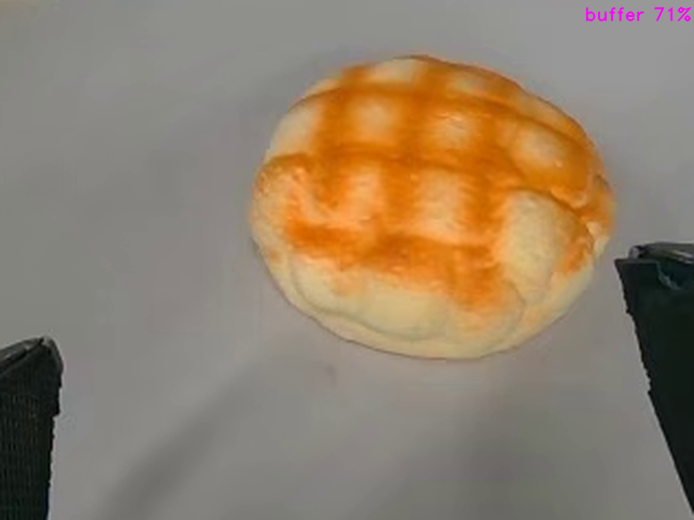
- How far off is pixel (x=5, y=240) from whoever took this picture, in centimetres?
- 22.1 cm.
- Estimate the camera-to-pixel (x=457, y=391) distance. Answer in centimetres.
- 20.9 cm.
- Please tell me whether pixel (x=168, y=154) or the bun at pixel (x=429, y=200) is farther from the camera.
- Pixel (x=168, y=154).
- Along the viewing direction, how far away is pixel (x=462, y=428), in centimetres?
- 20.3 cm.
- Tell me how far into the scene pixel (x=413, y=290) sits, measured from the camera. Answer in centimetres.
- 20.2 cm.
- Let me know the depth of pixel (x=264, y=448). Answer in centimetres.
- 19.7 cm.
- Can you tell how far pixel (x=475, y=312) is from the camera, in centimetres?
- 20.2 cm.
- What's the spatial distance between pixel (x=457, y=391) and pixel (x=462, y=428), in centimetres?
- 1.0 cm.
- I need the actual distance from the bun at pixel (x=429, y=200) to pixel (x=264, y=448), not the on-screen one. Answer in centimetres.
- 6.9 cm.
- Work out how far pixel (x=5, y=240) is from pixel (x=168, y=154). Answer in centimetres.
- 5.3 cm.
